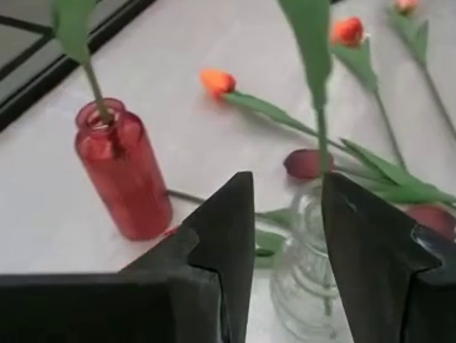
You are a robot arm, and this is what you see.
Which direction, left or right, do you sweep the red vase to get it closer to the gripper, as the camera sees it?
Right.

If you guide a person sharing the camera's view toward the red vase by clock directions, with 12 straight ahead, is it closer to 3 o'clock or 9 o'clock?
9 o'clock.

